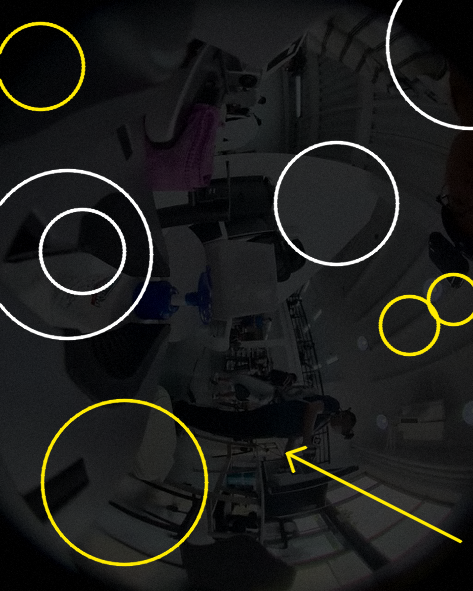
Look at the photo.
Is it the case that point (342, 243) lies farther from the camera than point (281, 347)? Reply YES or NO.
NO
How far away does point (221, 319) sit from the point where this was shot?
0.81 metres
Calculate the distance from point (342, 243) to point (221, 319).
3.48 metres
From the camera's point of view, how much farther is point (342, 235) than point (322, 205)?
0.50 metres
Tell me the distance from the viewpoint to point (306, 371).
4.69 metres
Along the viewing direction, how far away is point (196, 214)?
0.22 metres
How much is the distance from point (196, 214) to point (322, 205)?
2.90 metres
